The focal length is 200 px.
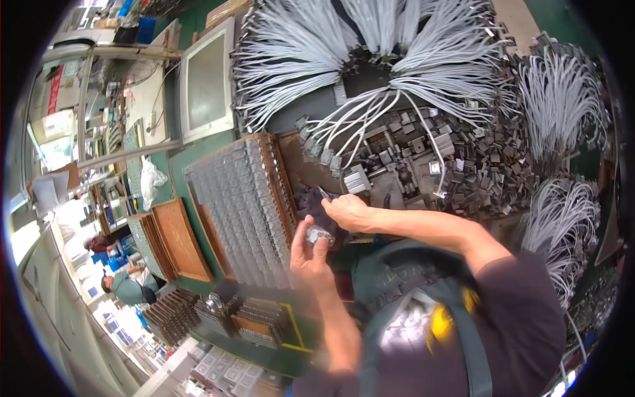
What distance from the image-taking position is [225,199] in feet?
1.919

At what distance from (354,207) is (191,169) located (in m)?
0.582

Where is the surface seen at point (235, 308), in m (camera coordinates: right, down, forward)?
(-0.987, 1.285, 1.922)

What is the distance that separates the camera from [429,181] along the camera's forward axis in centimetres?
47.8

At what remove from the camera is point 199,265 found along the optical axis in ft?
3.056

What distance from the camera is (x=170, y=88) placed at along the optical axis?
0.801 meters

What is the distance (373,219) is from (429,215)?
11.4 centimetres

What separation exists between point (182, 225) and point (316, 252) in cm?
90.9

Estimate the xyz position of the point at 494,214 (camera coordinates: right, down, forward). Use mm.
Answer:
(557, 60, 480)

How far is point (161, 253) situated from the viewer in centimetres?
102.7

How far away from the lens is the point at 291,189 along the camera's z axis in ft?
2.212

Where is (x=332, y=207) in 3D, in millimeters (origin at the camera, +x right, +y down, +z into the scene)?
(24, 26, 464)

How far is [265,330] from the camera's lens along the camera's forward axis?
169.4cm

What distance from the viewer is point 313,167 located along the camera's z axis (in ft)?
2.116

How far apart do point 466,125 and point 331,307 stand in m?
0.582

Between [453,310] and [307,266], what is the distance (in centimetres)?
25.8

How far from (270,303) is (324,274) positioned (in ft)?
6.734

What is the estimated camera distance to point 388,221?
383mm
